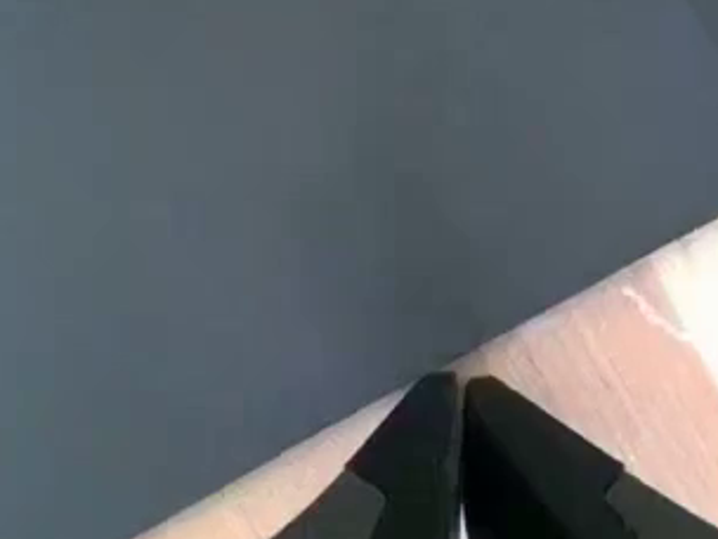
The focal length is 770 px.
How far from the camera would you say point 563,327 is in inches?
4.27

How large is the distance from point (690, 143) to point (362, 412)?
0.201ft

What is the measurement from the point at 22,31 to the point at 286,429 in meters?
0.07

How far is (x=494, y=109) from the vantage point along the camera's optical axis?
0.11m

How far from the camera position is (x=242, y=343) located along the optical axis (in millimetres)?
113

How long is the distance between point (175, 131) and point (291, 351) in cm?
3.7

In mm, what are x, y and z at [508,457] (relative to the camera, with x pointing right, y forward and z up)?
(15, 77, -19)

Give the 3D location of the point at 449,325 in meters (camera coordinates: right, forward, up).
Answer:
(0.013, 0.110, -0.008)

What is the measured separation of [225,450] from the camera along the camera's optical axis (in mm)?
112

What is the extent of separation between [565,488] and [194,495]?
0.06 m

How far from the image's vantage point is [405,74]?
11.3 cm

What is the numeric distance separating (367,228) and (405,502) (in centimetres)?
5.2

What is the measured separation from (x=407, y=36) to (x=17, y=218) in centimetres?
6.5

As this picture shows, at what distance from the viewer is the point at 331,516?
0.07m

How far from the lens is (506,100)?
0.11 meters

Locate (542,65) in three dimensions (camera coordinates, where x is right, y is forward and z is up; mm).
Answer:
(27, 111, 30)

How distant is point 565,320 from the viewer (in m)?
0.11

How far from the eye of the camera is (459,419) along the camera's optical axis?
0.292 feet
